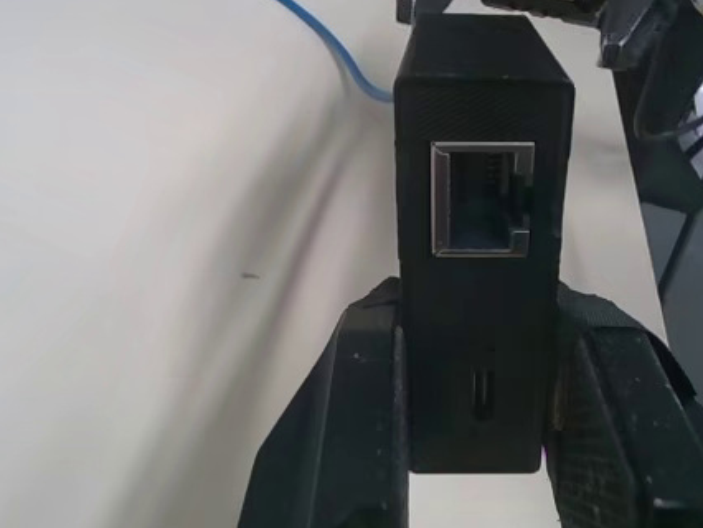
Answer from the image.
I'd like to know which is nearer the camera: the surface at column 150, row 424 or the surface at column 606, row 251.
The surface at column 150, row 424.

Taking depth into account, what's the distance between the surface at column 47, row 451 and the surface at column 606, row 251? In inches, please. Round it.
Roughly 11 in.

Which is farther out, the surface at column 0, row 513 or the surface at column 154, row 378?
The surface at column 154, row 378.

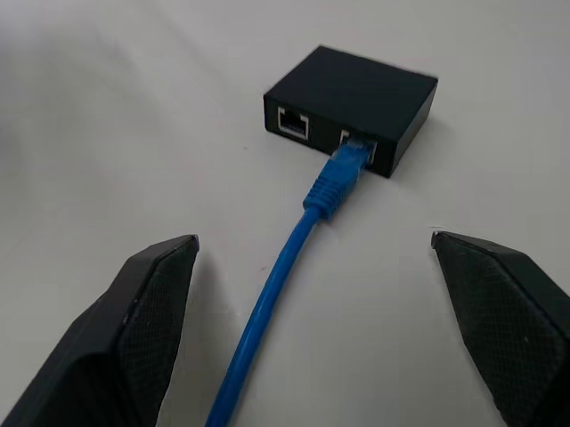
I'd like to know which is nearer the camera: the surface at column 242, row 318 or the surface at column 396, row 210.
The surface at column 242, row 318.

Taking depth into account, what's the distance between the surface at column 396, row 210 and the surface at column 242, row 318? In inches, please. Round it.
Roughly 3 in.

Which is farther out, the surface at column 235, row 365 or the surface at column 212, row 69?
The surface at column 212, row 69.

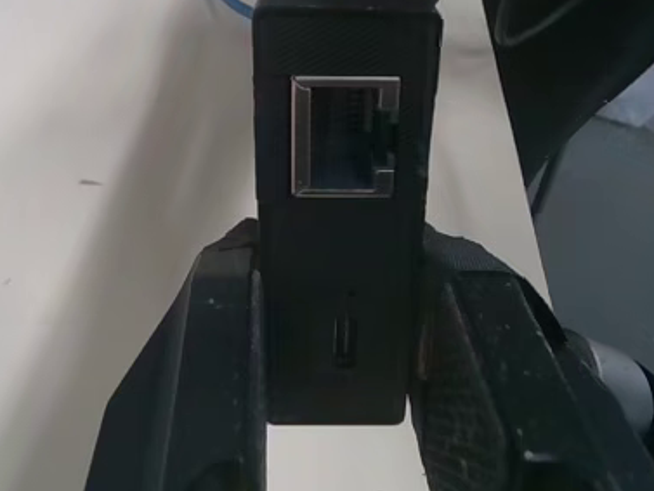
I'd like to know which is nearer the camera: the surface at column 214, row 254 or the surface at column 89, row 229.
The surface at column 214, row 254.

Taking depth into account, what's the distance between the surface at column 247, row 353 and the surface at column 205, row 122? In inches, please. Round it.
Roughly 8 in.

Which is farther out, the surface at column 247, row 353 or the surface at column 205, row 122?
The surface at column 205, row 122.

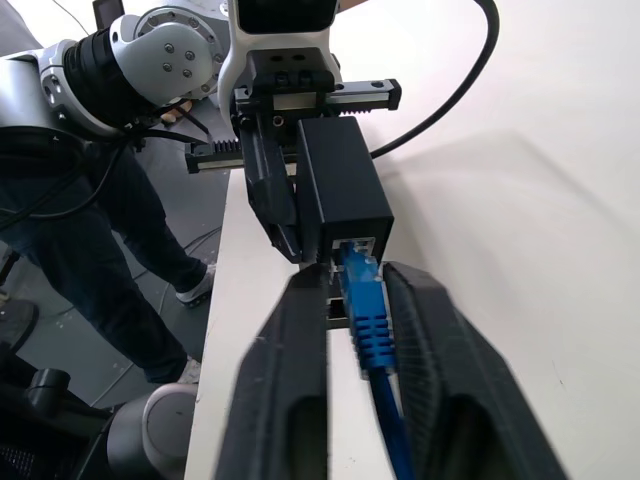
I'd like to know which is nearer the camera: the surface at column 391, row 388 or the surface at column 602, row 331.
The surface at column 391, row 388.

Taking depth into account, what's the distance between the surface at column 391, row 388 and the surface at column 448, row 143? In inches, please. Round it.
Roughly 9 in.

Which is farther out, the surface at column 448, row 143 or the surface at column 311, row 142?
The surface at column 448, row 143.

